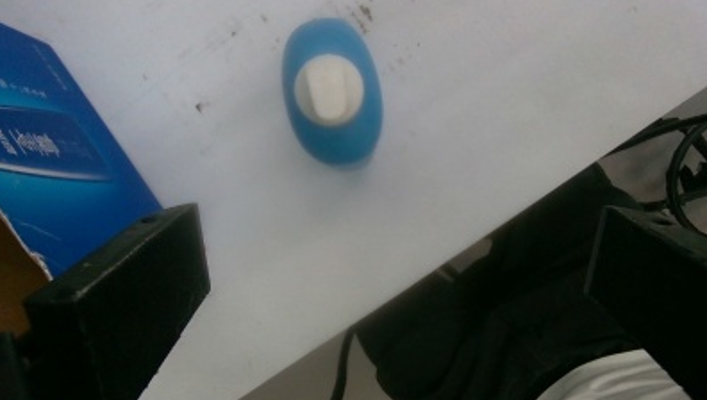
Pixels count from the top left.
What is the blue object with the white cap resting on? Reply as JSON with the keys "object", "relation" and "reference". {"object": "blue object with white cap", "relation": "on", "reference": "white table"}
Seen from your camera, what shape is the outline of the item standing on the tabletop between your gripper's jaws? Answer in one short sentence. Its outline is an oval.
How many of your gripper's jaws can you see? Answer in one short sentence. Two of my gripper's jaws are visible.
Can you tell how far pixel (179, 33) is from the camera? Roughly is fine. 0.36 meters
